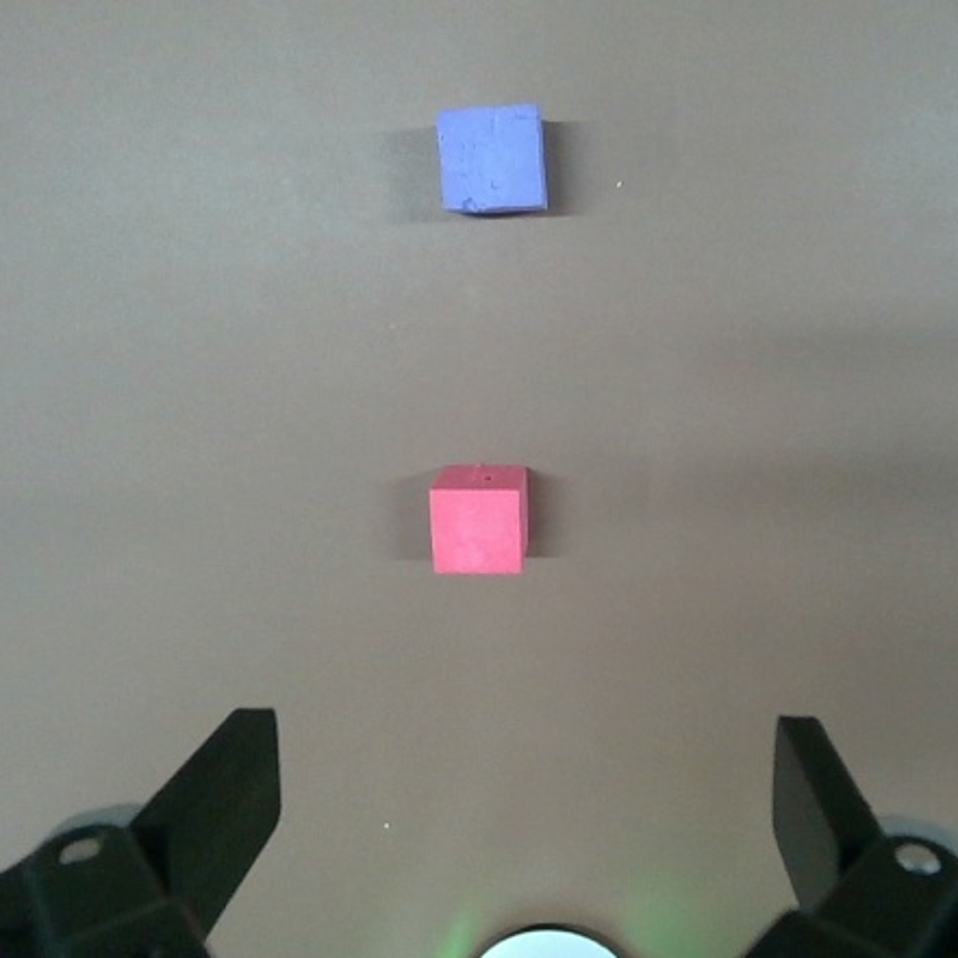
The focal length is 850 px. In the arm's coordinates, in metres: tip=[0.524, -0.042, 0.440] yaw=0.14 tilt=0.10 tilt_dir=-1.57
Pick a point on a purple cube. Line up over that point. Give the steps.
Purple cube: pixel (487, 159)
Going straight down, the gripper lands at: (575, 415)
Offset right in the picture ≈ -0.049 m
Offset up in the picture ≈ 0.167 m
Picture right, in the arm's axes = (cos(yaw), sin(yaw)) = (cos(0.14), sin(0.14)) = (0.990, 0.140)
Picture up, in the arm's axes = (-sin(yaw), cos(yaw)) = (-0.140, 0.990)
Move = offset right × picture right + offset up × picture up = -0.049 × (0.990, 0.140) + 0.167 × (-0.140, 0.990) = (-0.072, 0.158) m
New position = tip + move = (0.524, -0.042) + (-0.072, 0.158) = (0.452, 0.116) m
Length of the move = √((-0.072)² + 0.158²) = 0.174 m
Already lined up (within 0.02 m)? 0.174 ≥ 0.02, so no
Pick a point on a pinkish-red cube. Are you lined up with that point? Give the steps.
Pinkish-red cube: pixel (479, 520)
Going straight down, the gripper lands at: (575, 415)
Offset right in the picture ≈ -0.064 m
Offset up in the picture ≈ -0.062 m
Picture right, in the arm's axes = (cos(yaw), sin(yaw)) = (cos(0.14), sin(0.14)) = (0.990, 0.140)
Picture up, in the arm's axes = (-sin(yaw), cos(yaw)) = (-0.140, 0.990)
Move = offset right × picture right + offset up × picture up = -0.064 × (0.990, 0.140) + (-0.062) × (-0.140, 0.990) = (-0.055, -0.070) m
New position = tip + move = (0.524, -0.042) + (-0.055, -0.070) = (0.469, -0.112) m
Length of the move = √((-0.055)² + (-0.070)²) = 0.089 m
Lined up (within 0.02 m)? 0.089 ≥ 0.02, so no
